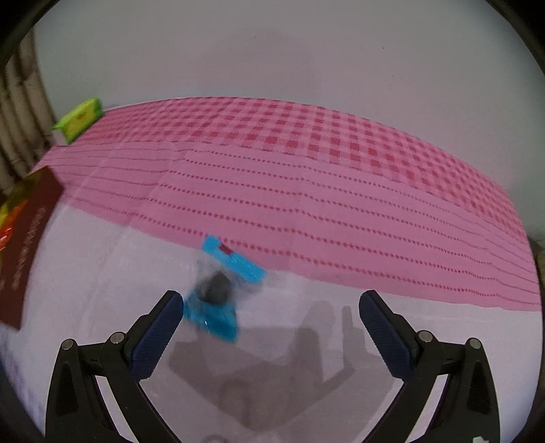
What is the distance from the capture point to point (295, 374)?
105 mm

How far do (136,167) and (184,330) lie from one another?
7.94 inches

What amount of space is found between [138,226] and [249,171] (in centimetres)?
11.9

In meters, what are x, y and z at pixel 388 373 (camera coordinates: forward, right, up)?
(0.101, 0.079, -0.097)

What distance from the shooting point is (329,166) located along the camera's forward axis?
0.687ft

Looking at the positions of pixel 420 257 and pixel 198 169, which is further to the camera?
pixel 198 169

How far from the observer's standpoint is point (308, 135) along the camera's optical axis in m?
0.243

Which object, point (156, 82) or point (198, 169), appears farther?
point (156, 82)

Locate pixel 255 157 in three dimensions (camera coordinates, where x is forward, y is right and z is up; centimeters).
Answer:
(21.4, -1.8, 7.8)

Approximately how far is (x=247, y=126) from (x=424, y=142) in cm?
29.8

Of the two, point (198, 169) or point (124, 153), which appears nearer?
point (198, 169)

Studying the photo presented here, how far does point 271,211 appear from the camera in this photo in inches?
6.83

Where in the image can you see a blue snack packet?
[221,290]

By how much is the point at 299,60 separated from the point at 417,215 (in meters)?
0.289

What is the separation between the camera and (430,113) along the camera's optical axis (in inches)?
9.66

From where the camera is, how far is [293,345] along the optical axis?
116mm

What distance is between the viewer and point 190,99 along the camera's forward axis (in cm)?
32.8

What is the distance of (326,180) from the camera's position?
0.645 ft
